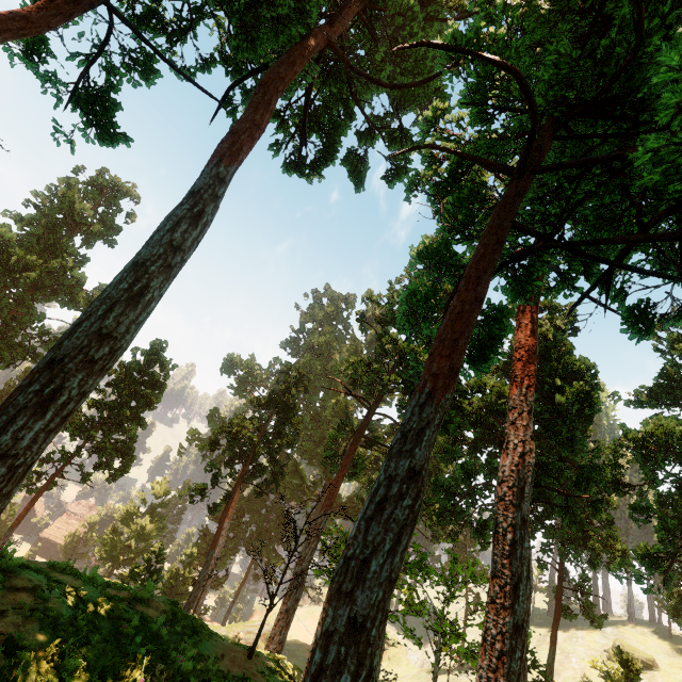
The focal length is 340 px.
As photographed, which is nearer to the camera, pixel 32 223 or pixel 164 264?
pixel 164 264

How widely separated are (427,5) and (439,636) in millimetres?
39133

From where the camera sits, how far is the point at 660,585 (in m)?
67.4

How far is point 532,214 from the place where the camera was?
9.60 metres

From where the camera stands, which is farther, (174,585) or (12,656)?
(174,585)

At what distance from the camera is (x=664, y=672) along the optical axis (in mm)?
53906

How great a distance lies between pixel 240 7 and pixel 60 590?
62.2ft

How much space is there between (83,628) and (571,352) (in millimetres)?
34748

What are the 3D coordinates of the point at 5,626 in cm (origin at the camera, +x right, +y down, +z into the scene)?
(-567, 482, 577)

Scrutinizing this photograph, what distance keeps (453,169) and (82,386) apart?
10445 millimetres

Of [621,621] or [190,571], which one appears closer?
[190,571]

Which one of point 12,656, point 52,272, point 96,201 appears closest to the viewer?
point 12,656

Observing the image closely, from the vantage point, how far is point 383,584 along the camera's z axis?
3.11 metres

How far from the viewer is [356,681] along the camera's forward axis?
2.75 m

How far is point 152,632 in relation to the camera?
891cm

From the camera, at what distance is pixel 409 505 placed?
3451mm

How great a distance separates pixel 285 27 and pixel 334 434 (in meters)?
25.1

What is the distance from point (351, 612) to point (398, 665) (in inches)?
3468

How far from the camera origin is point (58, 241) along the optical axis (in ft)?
136

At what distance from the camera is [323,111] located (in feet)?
72.8

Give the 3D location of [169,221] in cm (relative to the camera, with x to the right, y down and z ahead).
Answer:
(-403, -282, 803)

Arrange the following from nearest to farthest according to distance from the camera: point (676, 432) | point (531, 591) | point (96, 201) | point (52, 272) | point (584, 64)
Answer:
1. point (584, 64)
2. point (531, 591)
3. point (676, 432)
4. point (52, 272)
5. point (96, 201)

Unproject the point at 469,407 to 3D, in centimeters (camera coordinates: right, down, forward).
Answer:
(917, 475, 2434)
